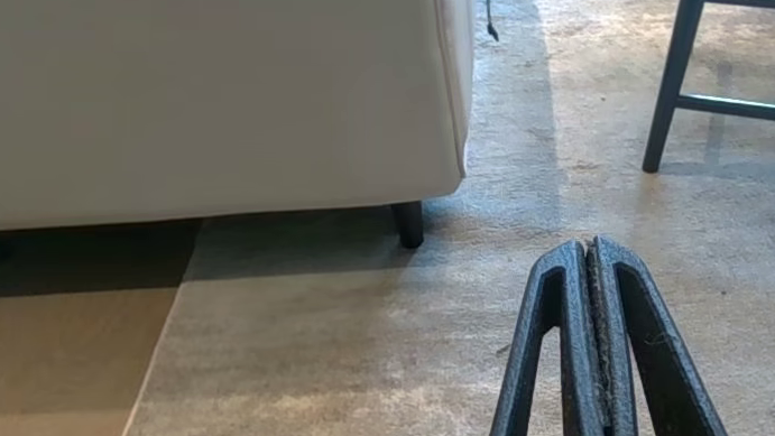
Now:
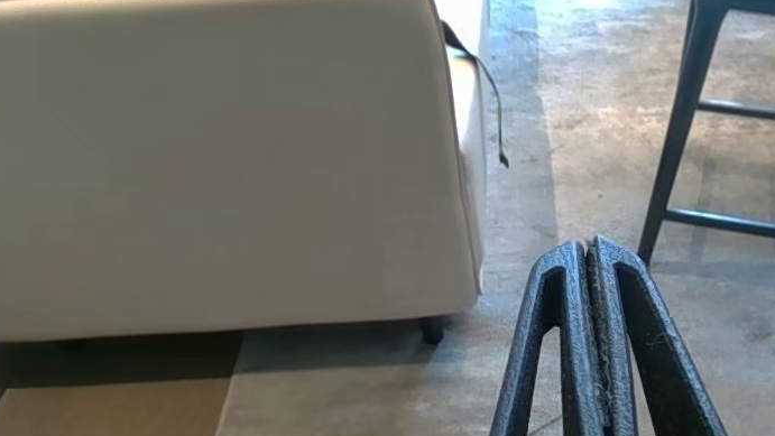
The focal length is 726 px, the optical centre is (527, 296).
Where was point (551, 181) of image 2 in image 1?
[548, 85]
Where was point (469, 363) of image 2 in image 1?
[453, 268]
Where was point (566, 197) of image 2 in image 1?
[566, 101]
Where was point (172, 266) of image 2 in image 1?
[94, 128]
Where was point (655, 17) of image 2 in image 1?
out of view
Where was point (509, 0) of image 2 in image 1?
out of view
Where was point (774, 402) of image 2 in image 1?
out of view
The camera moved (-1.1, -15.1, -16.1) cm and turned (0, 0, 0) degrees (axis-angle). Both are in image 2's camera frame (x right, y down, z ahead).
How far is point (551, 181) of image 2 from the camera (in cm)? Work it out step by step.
Same point in image 1: (548, 85)
Lens distortion: small
With the camera's turn undone = (548, 85) rotated by (0, 0, 0) degrees = (548, 85)
Parallax in y = 85 - 181 = -96 px
Pixels from centre = 85 - 296 = -211 px
Depth = (focal length × move down - pixels from centre × move ahead) / parallax = (726 × (-15.1) - (-211) × (-16.1)) / (-96) = (-10962.6 - 3397.1) / (-96) = -14359.7 / (-96) = 149.6 cm
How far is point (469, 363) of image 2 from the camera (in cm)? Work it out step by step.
Same point in image 1: (453, 268)
Lens distortion: small
With the camera's turn undone = (453, 268) rotated by (0, 0, 0) degrees = (453, 268)
Parallax in y = 268 - 363 = -95 px
Pixels from centre = 268 - 296 = -28 px
Depth = (focal length × move down - pixels from centre × move ahead) / parallax = (726 × (-15.1) - (-28) × (-16.1)) / (-95) = (-10962.6 - 450.8) / (-95) = -11413.4 / (-95) = 120.1 cm
